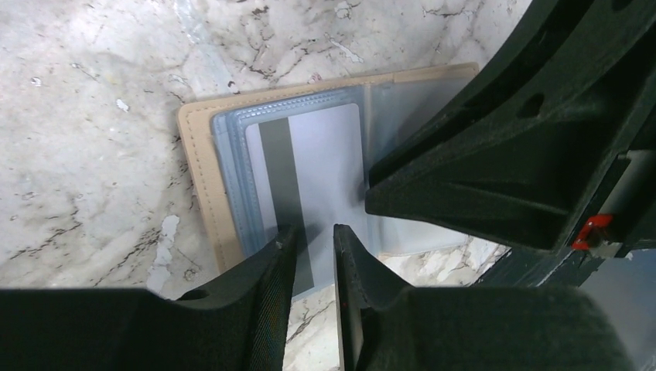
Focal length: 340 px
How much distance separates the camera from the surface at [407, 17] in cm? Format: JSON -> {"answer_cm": 16.7}
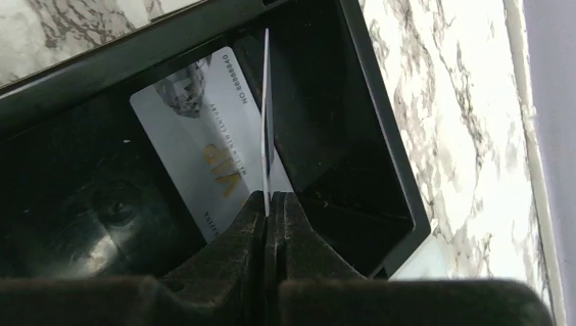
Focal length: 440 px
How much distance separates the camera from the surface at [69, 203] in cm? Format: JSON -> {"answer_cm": 17.3}
